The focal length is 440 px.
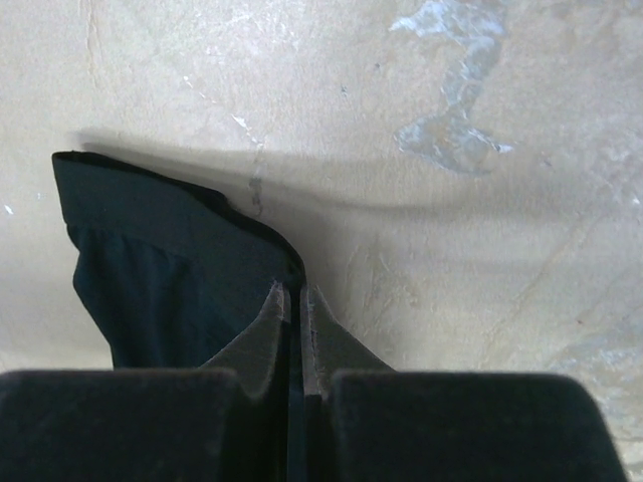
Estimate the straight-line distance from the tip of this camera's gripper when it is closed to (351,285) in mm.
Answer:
54

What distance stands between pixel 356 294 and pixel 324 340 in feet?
0.355

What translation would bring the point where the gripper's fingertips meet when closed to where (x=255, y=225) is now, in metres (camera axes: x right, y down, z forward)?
(-0.021, -0.025, 0.046)

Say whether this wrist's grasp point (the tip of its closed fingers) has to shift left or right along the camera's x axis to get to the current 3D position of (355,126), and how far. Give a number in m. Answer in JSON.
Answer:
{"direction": "right", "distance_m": 0.021}

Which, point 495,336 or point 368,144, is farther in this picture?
point 495,336

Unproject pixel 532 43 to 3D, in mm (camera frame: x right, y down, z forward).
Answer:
(61, -57, 129)

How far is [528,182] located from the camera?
0.489ft

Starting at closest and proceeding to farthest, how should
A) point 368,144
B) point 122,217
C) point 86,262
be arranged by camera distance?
point 368,144 < point 122,217 < point 86,262

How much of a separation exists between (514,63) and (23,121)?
232 mm

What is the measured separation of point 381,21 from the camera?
14.0cm

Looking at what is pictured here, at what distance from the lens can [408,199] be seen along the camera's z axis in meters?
0.167

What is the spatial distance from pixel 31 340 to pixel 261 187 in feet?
0.955

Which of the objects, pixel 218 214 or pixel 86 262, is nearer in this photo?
pixel 218 214

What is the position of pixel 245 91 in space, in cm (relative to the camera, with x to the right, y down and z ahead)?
(-3.0, -5.8, 16.9)

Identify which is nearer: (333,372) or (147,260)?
(333,372)

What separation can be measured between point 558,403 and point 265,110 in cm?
15.5

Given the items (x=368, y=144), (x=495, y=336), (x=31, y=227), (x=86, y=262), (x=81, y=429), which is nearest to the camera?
(x=81, y=429)

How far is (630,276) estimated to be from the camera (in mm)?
153

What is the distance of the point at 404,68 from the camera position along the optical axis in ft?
0.475

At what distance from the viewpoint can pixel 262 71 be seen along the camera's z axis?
162 mm

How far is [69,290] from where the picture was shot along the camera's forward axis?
0.289 meters

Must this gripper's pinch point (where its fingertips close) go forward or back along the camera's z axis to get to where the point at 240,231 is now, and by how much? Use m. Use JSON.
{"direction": "forward", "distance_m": 0.042}

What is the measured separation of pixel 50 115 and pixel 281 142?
0.421 feet

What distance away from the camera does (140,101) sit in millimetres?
189

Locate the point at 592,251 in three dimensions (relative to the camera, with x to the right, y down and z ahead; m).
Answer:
(0.093, 0.004, 0.153)

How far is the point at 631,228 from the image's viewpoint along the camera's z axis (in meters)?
0.145

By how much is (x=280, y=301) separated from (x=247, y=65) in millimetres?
94
